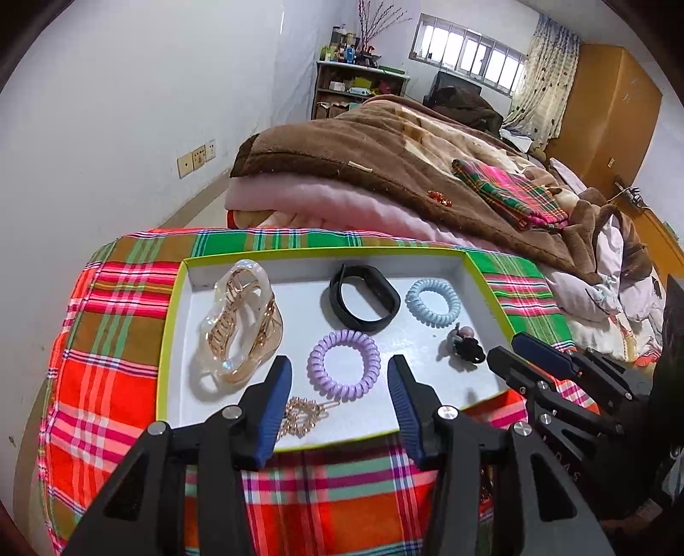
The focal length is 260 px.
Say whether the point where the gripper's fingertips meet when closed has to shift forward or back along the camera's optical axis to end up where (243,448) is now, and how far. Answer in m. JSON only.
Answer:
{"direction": "back", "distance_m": 0.066}

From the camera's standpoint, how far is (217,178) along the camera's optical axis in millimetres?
1116

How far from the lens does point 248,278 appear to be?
0.634ft

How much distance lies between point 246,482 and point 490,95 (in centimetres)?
278.2

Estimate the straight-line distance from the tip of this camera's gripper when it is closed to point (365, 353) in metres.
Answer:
0.071

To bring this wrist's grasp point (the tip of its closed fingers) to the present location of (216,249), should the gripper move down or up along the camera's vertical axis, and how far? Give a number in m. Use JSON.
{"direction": "up", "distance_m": 0.081}

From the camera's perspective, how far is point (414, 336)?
0.218m

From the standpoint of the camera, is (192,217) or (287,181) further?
(192,217)

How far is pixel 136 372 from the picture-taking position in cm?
15.6

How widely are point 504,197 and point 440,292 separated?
1.561ft

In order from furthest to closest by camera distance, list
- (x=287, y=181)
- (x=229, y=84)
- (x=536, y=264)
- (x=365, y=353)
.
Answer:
(x=229, y=84)
(x=536, y=264)
(x=287, y=181)
(x=365, y=353)

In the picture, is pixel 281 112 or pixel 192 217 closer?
pixel 192 217

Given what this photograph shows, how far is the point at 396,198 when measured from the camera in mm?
395

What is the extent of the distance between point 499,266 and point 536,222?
0.356 metres

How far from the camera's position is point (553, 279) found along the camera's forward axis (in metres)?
0.417

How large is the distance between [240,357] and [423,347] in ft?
0.480

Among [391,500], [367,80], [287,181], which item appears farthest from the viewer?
[367,80]

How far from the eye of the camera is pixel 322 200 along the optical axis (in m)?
0.386

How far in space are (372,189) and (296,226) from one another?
0.141 metres

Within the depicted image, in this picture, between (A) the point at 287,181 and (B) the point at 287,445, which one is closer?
(B) the point at 287,445

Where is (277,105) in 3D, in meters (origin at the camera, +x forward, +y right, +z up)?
(1.340, -0.387, 1.213)

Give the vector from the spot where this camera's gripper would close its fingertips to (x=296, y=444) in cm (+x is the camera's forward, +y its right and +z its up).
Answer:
(2.1, -2.7, -6.4)

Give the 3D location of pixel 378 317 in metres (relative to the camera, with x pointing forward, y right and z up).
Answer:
(0.226, 0.035, -0.020)

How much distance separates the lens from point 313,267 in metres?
0.234

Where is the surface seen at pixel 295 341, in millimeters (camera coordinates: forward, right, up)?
(200, -33, -37)

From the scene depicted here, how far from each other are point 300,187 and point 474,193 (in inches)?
16.82

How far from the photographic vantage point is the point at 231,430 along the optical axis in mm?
68
